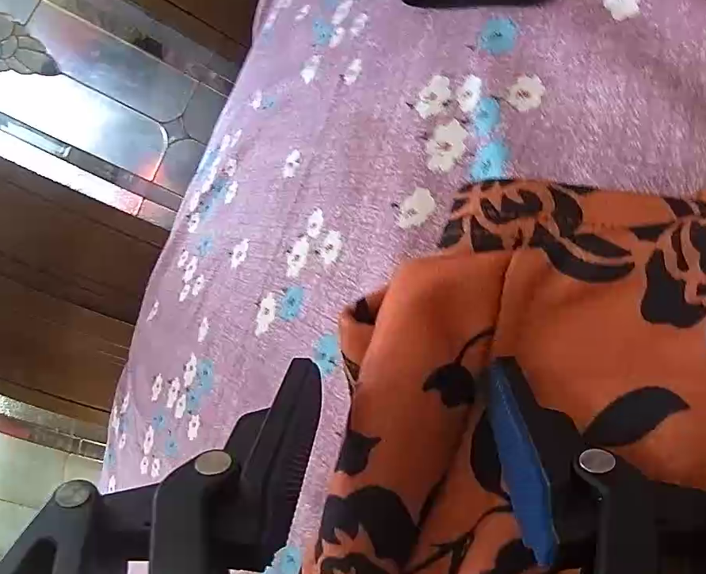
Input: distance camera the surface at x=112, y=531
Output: 7.4 centimeters
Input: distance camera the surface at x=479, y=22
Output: 23.1 centimeters
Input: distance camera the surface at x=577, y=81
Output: 17.6 centimeters
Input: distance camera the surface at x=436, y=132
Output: 23.1 centimeters
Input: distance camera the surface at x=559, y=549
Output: 6.8 centimeters
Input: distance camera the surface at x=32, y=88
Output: 67.5 centimeters
